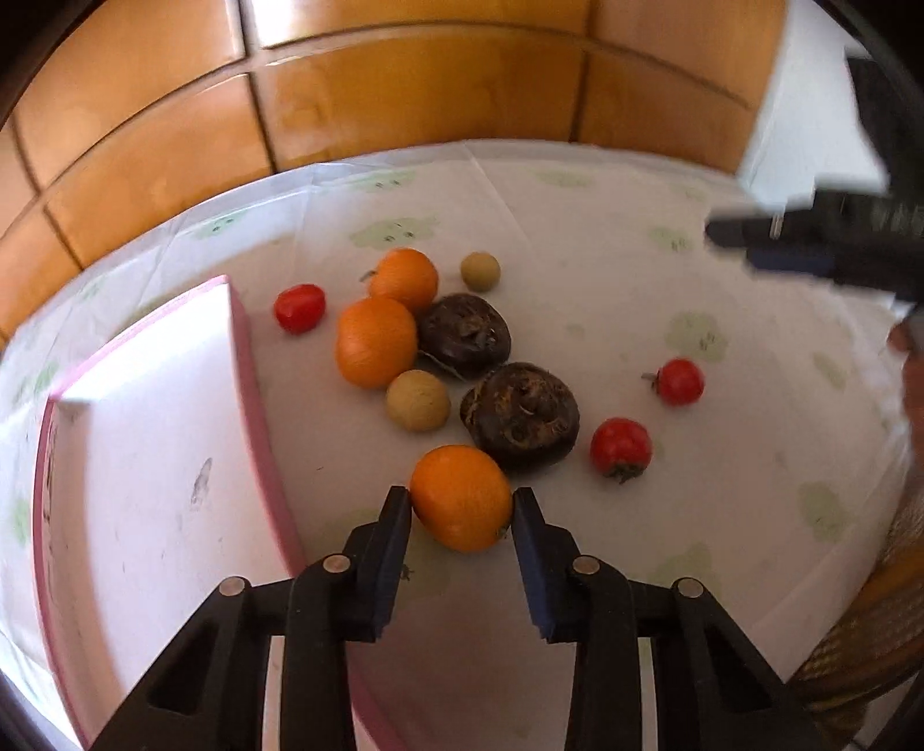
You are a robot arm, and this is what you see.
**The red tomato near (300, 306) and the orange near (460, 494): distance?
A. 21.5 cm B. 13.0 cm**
B

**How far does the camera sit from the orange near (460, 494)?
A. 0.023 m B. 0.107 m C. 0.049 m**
B

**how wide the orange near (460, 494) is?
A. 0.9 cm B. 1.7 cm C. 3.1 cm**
C

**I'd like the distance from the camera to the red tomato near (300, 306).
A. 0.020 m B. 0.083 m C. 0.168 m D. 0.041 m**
C

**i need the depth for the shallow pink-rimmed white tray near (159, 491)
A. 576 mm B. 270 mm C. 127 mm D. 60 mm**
C

